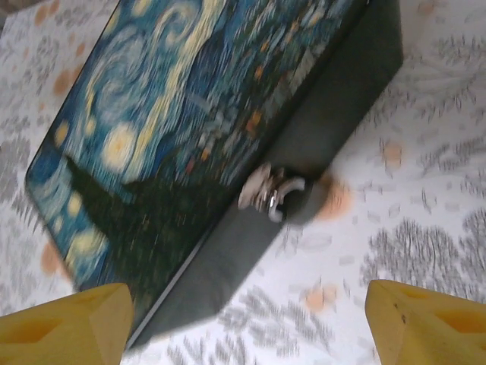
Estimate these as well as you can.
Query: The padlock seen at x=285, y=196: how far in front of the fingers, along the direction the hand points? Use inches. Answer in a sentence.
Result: Along where the gripper points, the separation between its tips and the padlock seen at x=285, y=196 is 2.9 in.
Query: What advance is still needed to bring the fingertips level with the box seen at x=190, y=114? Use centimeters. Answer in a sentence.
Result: Along the tool axis, the box seen at x=190, y=114 sits beyond the tool tip by 9.1 cm.
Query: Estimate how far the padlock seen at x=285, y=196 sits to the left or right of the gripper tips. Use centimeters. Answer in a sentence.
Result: With respect to the gripper tips, the lateral displacement of the padlock seen at x=285, y=196 is 2.1 cm right.
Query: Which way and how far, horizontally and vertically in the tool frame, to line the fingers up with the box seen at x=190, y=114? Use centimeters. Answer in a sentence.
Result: In the end effector's frame, pointing the fingers straight at the box seen at x=190, y=114 calls for a shift of 3.0 cm left and 3.7 cm up.
